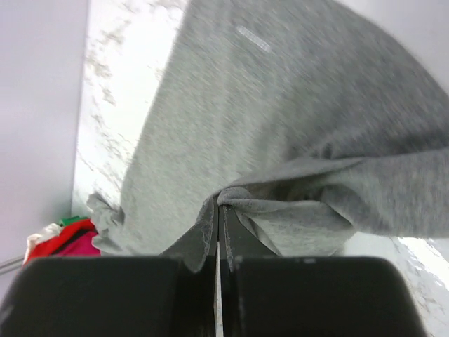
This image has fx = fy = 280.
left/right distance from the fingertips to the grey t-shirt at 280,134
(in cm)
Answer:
right: 5.3
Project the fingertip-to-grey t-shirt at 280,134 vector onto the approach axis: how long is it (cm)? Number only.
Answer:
9.7
